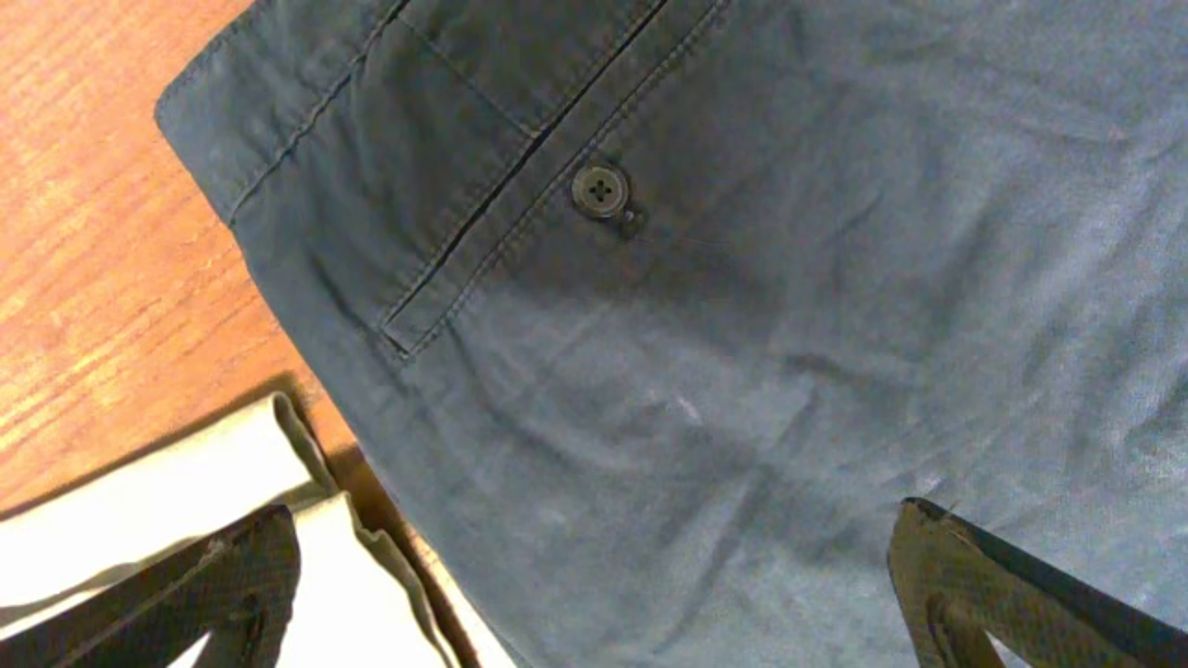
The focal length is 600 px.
### Need depth of the navy garment from the camera.
0.166 m

### Roughly how far is the navy garment near x=658, y=405 from the button near x=600, y=182 in the actual scene?
0.063 m

### Looking at this photo, what's the depth of the button?
0.165 m

### Edge to edge, how wide is the button?
0.015 m

